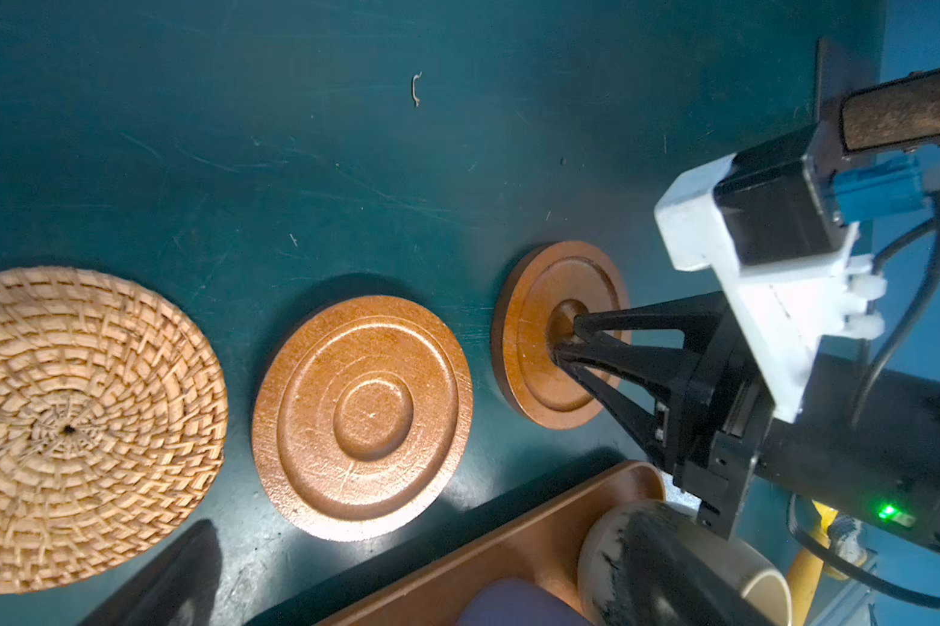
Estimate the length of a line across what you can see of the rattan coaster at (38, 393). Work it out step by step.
Actual size ≈ 10.5 cm
Edge pixels: (37, 268), (37, 590)
Size in pixels = 590 − 268 = 322 px
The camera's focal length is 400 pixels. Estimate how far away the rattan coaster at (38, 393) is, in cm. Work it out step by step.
Distance = focal length × actual size ÷ size in pixels = 400 × 10.5 ÷ 322 = 13.0 cm
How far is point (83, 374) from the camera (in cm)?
14.2
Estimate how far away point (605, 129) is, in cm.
25.8
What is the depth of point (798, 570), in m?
0.39
